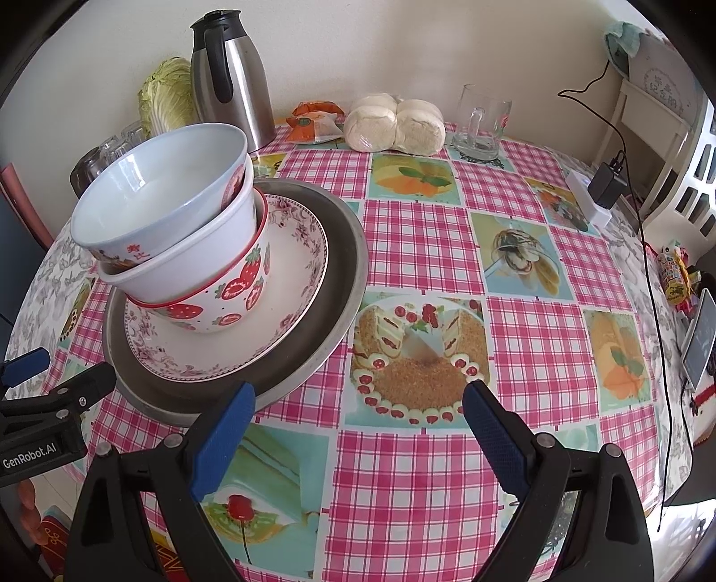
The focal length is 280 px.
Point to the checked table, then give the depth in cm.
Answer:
[425,251], 26.7 cm

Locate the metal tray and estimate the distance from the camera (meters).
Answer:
[340,314], 0.162 meters

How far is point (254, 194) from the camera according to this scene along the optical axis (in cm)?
17.1

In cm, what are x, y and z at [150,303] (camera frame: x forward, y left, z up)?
(12.4, 11.7, 0.2)

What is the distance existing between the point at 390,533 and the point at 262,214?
23.2 cm

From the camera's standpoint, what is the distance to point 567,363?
0.201 meters

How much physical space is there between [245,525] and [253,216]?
212mm

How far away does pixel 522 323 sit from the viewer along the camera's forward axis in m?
0.225

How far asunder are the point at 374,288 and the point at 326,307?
8.7cm

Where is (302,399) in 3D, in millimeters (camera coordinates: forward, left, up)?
(196, 41, -69)

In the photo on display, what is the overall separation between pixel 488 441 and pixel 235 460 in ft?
0.575

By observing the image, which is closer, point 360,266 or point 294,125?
point 360,266

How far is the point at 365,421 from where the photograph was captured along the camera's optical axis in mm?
187

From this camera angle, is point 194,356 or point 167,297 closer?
point 167,297

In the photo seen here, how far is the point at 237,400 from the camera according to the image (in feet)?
0.305

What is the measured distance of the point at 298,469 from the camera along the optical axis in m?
0.168

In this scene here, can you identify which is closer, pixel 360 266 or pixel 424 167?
pixel 360 266

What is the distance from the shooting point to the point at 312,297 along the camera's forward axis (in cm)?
16.8

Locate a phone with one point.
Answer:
(701,338)

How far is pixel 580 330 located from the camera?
21.7 cm
